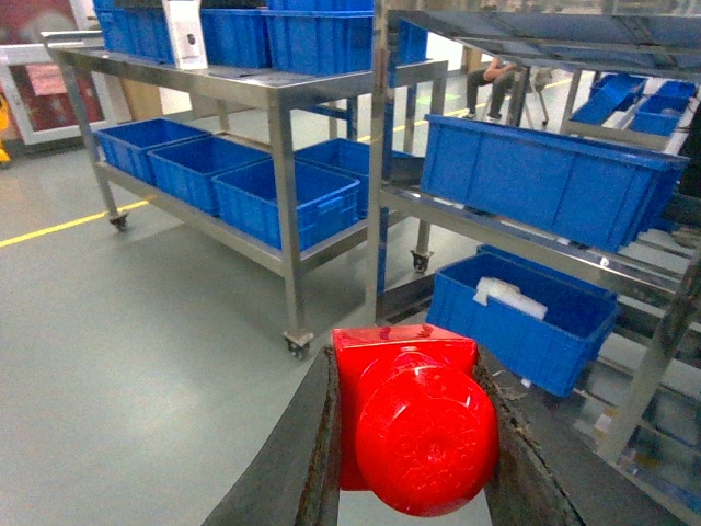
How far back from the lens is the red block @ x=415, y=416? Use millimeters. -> 72 millimeters.
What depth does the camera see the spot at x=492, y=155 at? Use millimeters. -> 918 millimeters.
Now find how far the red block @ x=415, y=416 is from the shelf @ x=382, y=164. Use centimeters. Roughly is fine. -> 101 centimeters.
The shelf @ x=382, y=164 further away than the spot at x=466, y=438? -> Yes.
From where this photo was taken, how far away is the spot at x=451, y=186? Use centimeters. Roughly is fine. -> 101 centimeters.
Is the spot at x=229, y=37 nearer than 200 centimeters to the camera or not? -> Yes.
